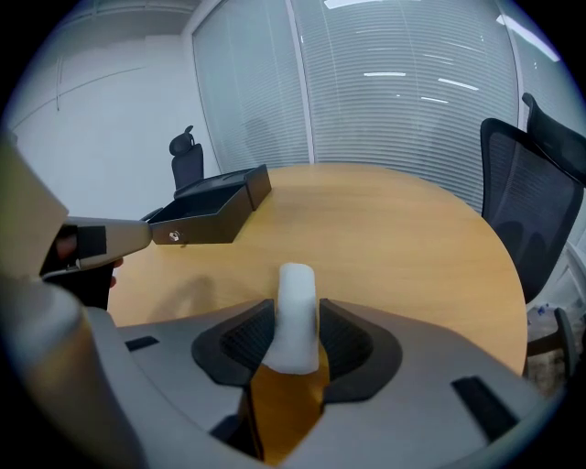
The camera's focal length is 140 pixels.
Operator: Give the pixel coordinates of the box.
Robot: [211, 215]
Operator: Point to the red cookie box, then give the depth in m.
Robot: No red cookie box in view, so I can't say.
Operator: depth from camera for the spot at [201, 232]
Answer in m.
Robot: 0.204 metres.
